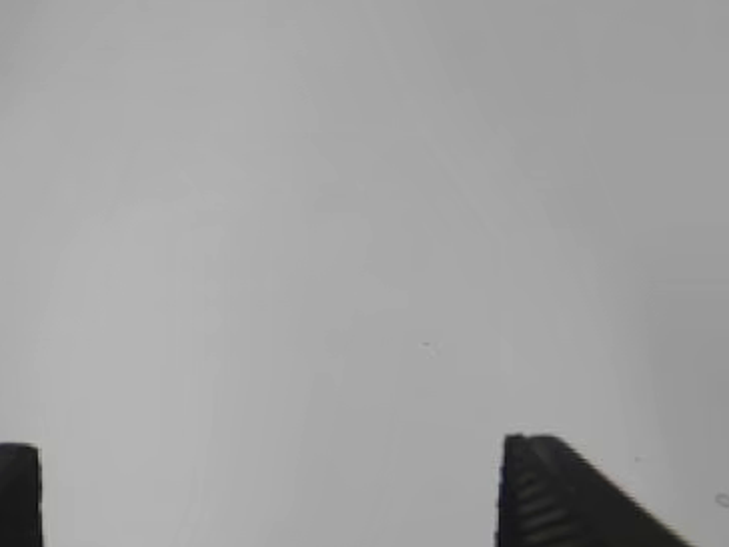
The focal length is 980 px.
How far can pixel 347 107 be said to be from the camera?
0.499 metres

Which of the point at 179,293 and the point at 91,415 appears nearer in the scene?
the point at 91,415

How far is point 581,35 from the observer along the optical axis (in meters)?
0.550

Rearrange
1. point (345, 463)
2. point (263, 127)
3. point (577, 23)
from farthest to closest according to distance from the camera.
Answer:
point (577, 23) → point (263, 127) → point (345, 463)

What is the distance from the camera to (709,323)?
43.7cm

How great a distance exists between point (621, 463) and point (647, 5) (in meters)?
0.294

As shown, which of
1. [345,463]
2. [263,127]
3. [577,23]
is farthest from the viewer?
[577,23]

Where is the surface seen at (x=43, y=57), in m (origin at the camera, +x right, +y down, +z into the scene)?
(-0.166, -0.111, 0.500)

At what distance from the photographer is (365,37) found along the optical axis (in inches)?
20.99

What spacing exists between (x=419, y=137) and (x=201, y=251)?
12.9 cm

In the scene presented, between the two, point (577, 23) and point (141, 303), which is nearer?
point (141, 303)

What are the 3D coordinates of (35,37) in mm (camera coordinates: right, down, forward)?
(-173, -124, 509)

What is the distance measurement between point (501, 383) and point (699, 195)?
0.499 ft

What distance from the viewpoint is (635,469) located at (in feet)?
1.276

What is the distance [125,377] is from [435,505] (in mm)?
133

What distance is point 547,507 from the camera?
4.05 inches

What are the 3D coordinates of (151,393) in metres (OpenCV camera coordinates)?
(-0.085, 0.048, 0.387)

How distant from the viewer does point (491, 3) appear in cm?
56.1

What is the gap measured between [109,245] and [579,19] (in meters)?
0.293

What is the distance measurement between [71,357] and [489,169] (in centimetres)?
21.7

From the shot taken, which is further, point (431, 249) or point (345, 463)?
point (431, 249)

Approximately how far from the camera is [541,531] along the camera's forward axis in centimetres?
10.4

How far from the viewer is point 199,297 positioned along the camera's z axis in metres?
0.418
